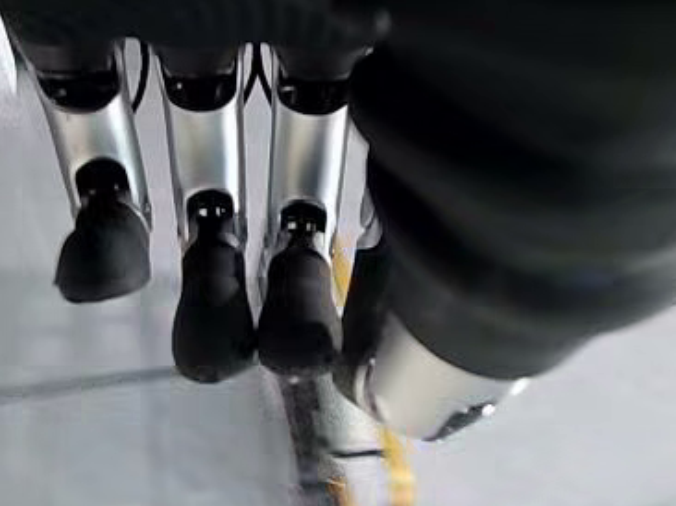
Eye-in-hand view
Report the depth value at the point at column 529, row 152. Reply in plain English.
It's 2.3 inches away.
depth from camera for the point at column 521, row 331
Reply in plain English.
Depth: 3.0 inches.
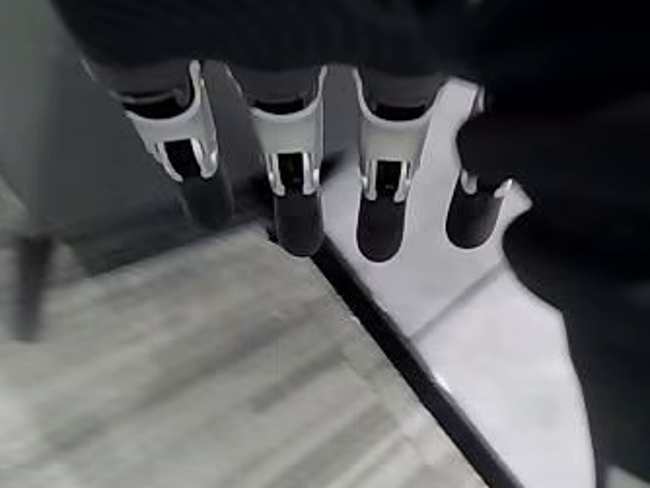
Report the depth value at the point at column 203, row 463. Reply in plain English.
It's 25.5 inches away.
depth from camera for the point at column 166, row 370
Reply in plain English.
Depth: 27.5 inches.
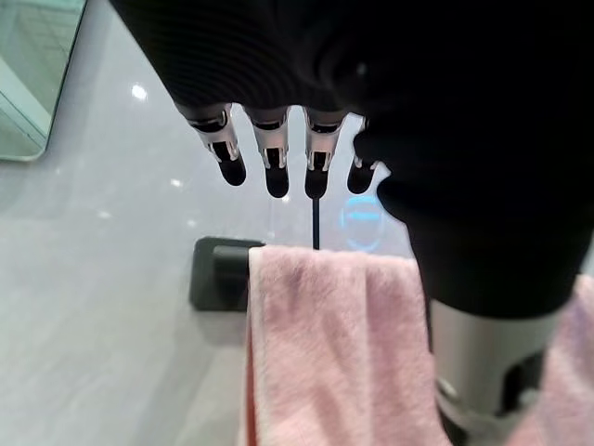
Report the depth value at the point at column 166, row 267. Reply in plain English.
It's 9.3 inches away.
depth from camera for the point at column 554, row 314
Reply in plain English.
Depth: 2.5 inches.
